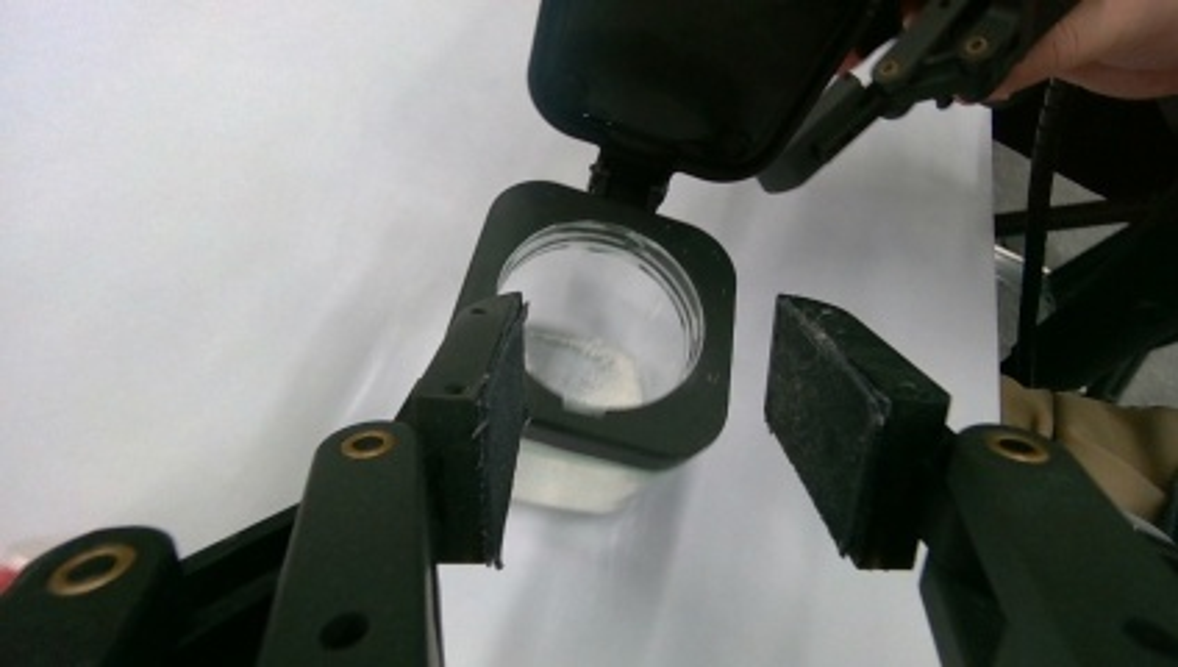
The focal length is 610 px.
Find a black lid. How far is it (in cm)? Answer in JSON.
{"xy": [682, 81], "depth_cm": 15.0}
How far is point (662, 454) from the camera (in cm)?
14.4
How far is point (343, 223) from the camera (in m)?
0.25
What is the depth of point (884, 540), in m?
0.08
